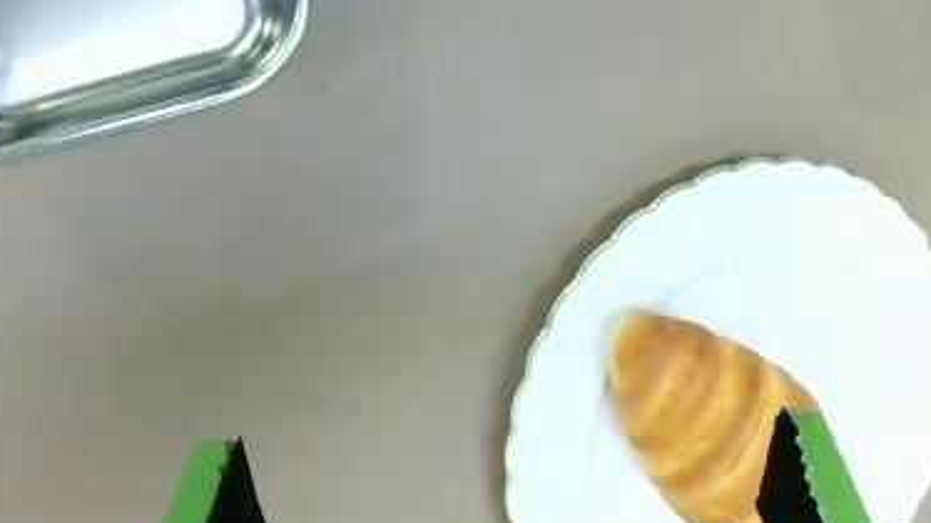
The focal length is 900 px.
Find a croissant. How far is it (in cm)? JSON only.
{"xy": [698, 397], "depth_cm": 31.4}
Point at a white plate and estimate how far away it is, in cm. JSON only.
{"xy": [780, 252], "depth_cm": 34.6}
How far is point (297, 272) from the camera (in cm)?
30.9
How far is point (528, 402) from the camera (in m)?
0.323
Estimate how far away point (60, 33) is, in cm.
27.8
